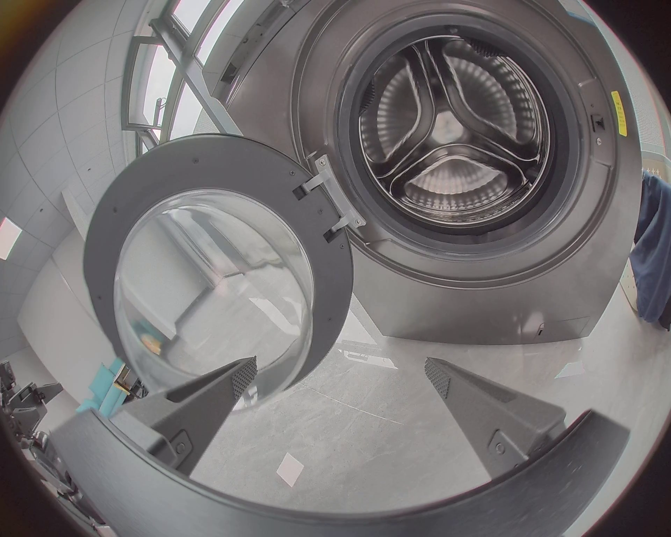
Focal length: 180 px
1. The drum @ (454, 126) nearer to the lens than the open door @ (210, 160)?
Options: Yes | No
No
2. Guess how far the surface at (289, 222) is from the lens.
Options: 15 centimeters | 25 centimeters
25 centimeters
3. Find the depth of the surface at (365, 357).
Options: 33 centimeters | 55 centimeters | 20 centimeters | 91 centimeters
55 centimeters
4. Answer this for the image: the surface at (429, 227) closer to the camera than the surface at (348, 122)?
Options: No | Yes
No
5. i need the depth for the surface at (384, 208)
Options: 131 centimeters | 28 centimeters | 60 centimeters
28 centimeters
6. Find the distance between the surface at (328, 205) and the camera.
Options: 17 centimeters | 11 centimeters | 26 centimeters
26 centimeters
7. what depth is the surface at (307, 211) at
Options: 4 centimeters | 14 centimeters | 25 centimeters | 8 centimeters
25 centimeters
